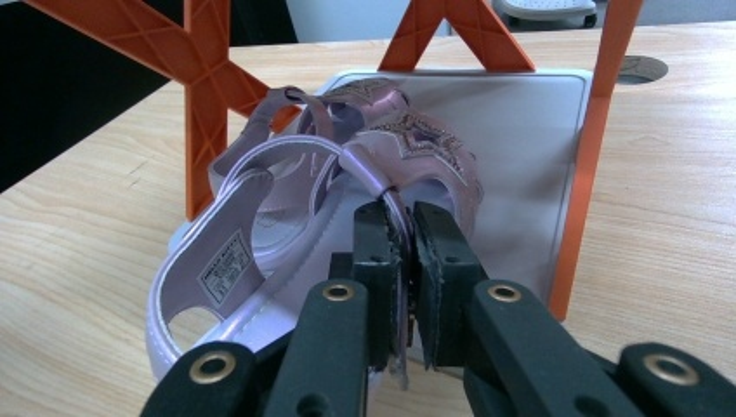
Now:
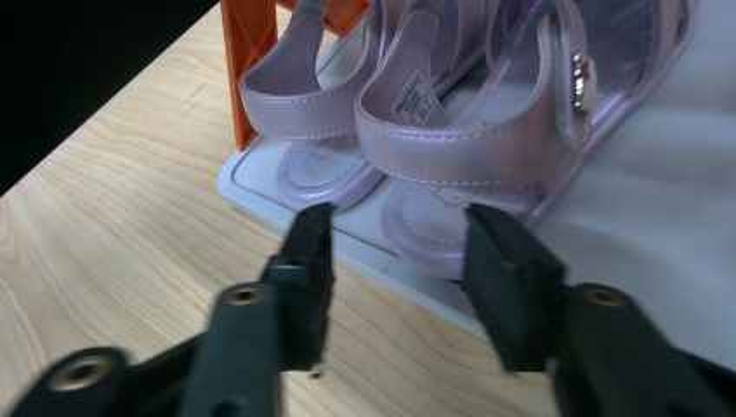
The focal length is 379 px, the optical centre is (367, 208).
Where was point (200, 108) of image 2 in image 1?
[142, 184]
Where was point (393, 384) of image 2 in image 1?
hidden
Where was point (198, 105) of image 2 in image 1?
[140, 181]
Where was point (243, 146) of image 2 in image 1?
[193, 217]
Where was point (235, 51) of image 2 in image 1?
[193, 142]
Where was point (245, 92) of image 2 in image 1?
[216, 177]
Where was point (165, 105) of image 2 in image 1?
[103, 179]
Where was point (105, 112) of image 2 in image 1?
[28, 183]
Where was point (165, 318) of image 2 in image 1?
[116, 368]
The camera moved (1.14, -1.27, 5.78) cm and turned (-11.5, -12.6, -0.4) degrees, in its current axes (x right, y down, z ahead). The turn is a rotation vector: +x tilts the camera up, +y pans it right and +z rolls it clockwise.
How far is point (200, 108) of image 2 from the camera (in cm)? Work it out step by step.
In image 1: (142, 184)
Lens distortion: small
With the camera's turn undone = (142, 184) rotated by (11.5, 12.6, 0.4) degrees = (239, 110)
Shift in x = 239 - 200 = 39 px
Pixels from centre = 239 - 367 = -128 px
Depth = (focal length · move right - pixels from centre · move ahead) / shift = (379 · 1.14 - (-128) · 5.78) / 39 = (432.06 - (-739.84)) / 39 = 1171.9 / 39 = 30.0 cm
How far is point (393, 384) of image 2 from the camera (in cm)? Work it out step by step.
In image 1: hidden, so can't triangulate
Depth ≈ 12.6 cm
